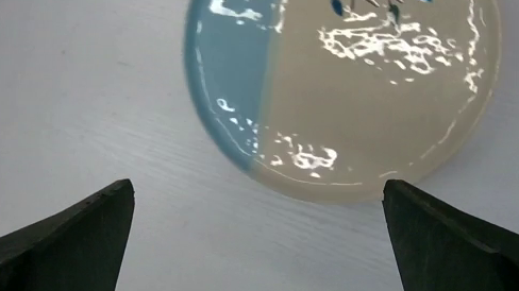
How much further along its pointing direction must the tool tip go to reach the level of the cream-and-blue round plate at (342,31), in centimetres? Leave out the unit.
15.1
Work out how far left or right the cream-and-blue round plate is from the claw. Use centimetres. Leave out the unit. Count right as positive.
5.8
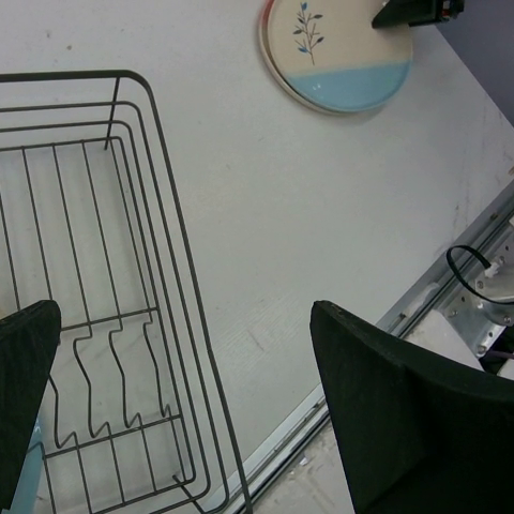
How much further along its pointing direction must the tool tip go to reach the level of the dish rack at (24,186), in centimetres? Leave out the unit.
25.0
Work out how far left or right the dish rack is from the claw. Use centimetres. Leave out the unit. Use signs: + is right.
-17.5
